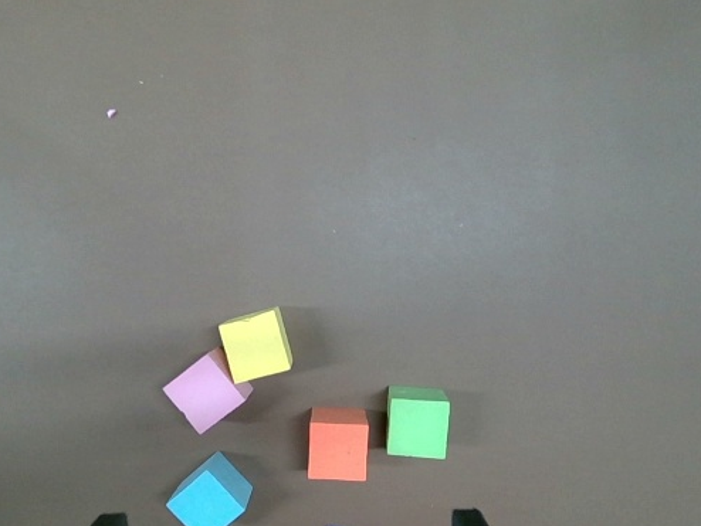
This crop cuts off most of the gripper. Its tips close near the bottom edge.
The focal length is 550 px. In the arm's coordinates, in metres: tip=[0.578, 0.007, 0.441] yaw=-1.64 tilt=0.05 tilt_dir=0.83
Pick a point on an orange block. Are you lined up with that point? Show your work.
Orange block: at (339, 430)
Spot straight below the gripper: (331, 338)
Gap right in the picture ≈ 0.009 m
Gap up in the picture ≈ -0.087 m
Picture right, in the arm's axes = (cos(yaw), sin(yaw)) = (cos(-1.64), sin(-1.64)) = (-0.069, -0.998)
Picture up, in the arm's axes = (-sin(yaw), cos(yaw)) = (0.998, -0.069)
Move = gap right * picture right + gap up * picture up = 0.009 * (-0.069, -0.998) + (-0.087) * (0.998, -0.069) = (-0.087, -0.003) m
New position = tip + move = (0.578, 0.007) + (-0.087, -0.003) = (0.491, 0.004) m
Length of the move = sqrt((-0.087)^2 + (-0.003)^2) = 0.087 m
Lined up (within 0.02 m)? 0.087 >= 0.02, so no
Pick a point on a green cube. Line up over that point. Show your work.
Green cube: at (417, 409)
Spot straight below the gripper: (331, 338)
Gap right in the picture ≈ 0.088 m
Gap up in the picture ≈ -0.067 m
Picture right, in the arm's axes = (cos(yaw), sin(yaw)) = (cos(-1.64), sin(-1.64)) = (-0.069, -0.998)
Picture up, in the arm's axes = (-sin(yaw), cos(yaw)) = (0.998, -0.069)
Move = gap right * picture right + gap up * picture up = 0.088 * (-0.069, -0.998) + (-0.067) * (0.998, -0.069) = (-0.073, -0.083) m
New position = tip + move = (0.578, 0.007) + (-0.073, -0.083) = (0.505, -0.076) m
Length of the move = sqrt((-0.073)^2 + (-0.083)^2) = 0.111 m
Lined up before moving (within 0.02 m)? 0.111 >= 0.02, so no
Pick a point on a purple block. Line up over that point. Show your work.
Purple block: at (203, 390)
Spot straight below the gripper: (331, 338)
Gap right in the picture ≈ -0.128 m
Gap up in the picture ≈ -0.044 m
Picture right, in the arm's axes = (cos(yaw), sin(yaw)) = (cos(-1.64), sin(-1.64)) = (-0.069, -0.998)
Picture up, in the arm's axes = (-sin(yaw), cos(yaw)) = (0.998, -0.069)
Move = gap right * picture right + gap up * picture up = -0.128 * (-0.069, -0.998) + (-0.044) * (0.998, -0.069) = (-0.035, 0.131) m
New position = tip + move = (0.578, 0.007) + (-0.035, 0.131) = (0.543, 0.138) m
Length of the move = sqrt((-0.035)^2 + 0.131^2) = 0.136 m
Lined up before moving (within 0.02 m)? 0.136 >= 0.02, so no
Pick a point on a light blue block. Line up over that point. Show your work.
Light blue block: at (209, 499)
Spot straight below the gripper: (331, 338)
Gap right in the picture ≈ -0.126 m
Gap up in the picture ≈ -0.158 m
Picture right, in the arm's axes = (cos(yaw), sin(yaw)) = (cos(-1.64), sin(-1.64)) = (-0.069, -0.998)
Picture up, in the arm's axes = (-sin(yaw), cos(yaw)) = (0.998, -0.069)
Move = gap right * picture right + gap up * picture up = -0.126 * (-0.069, -0.998) + (-0.158) * (0.998, -0.069) = (-0.149, 0.137) m
New position = tip + move = (0.578, 0.007) + (-0.149, 0.137) = (0.429, 0.144) m
Length of the move = sqrt((-0.149)^2 + 0.137^2) = 0.202 m
Lined up before moving (within 0.02 m)? 0.202 >= 0.02, so no
